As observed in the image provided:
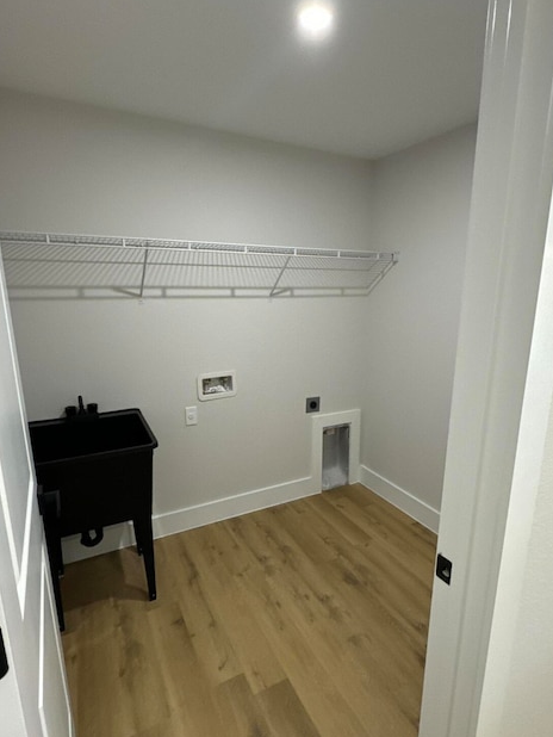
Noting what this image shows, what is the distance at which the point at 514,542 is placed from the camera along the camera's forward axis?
0.73m

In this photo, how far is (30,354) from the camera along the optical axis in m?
2.07

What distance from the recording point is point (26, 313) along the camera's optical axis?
2051mm

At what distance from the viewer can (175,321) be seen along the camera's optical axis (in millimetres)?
2340

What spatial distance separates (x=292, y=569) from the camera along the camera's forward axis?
7.18 ft

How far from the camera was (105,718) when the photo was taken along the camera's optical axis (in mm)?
1474

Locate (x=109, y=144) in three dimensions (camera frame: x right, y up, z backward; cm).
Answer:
(-78, 105, -207)

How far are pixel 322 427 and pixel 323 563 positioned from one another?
93 cm

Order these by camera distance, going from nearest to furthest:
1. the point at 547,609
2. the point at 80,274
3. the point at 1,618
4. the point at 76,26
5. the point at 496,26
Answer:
the point at 1,618, the point at 496,26, the point at 547,609, the point at 76,26, the point at 80,274

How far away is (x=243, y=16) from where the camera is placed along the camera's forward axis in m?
1.28

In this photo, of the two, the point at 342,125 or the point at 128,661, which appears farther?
the point at 342,125

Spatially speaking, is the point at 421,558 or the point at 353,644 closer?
the point at 353,644

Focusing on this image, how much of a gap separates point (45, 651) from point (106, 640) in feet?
3.60

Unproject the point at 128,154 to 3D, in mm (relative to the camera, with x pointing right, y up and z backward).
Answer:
(-704, 1024, -2106)

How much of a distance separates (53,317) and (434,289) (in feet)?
6.62

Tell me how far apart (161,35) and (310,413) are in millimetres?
2089

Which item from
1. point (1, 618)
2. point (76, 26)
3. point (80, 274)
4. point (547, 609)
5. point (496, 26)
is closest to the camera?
point (1, 618)

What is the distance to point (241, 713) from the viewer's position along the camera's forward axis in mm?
1456

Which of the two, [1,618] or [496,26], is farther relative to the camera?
[496,26]

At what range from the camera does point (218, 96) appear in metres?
1.82

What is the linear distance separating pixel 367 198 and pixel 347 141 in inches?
19.0

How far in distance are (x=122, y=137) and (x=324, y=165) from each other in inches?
45.3

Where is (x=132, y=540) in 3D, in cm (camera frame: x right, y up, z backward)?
(-81, -99, -242)
